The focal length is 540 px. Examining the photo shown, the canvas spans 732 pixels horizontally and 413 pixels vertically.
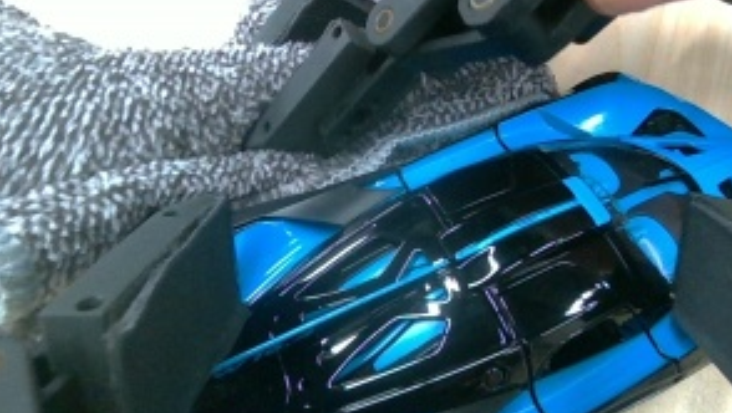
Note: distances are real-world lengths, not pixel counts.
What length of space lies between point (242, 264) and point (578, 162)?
0.235 feet

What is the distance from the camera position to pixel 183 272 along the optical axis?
2.82 inches

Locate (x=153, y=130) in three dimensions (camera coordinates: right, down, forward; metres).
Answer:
(-0.043, -0.016, 0.112)

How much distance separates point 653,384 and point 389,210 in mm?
58

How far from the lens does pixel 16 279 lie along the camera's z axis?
0.096 meters

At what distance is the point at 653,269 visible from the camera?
0.098 m

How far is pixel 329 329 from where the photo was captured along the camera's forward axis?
0.309 feet

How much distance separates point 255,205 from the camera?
4.45 inches

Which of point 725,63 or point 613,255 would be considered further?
point 725,63

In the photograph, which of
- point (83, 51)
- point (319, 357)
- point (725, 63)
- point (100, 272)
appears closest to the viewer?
point (100, 272)

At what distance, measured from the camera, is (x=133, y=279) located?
2.56 inches

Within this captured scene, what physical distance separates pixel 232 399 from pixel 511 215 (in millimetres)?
58

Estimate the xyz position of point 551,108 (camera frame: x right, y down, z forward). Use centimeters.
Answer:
(4.4, -2.4, 12.5)

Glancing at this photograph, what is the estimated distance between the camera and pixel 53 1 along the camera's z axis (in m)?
0.197

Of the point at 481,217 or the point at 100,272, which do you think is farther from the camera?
the point at 481,217

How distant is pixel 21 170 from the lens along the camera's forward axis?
103 millimetres

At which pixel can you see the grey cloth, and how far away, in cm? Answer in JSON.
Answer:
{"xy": [26, 162], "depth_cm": 10.3}

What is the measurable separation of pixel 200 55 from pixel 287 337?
6.5 centimetres
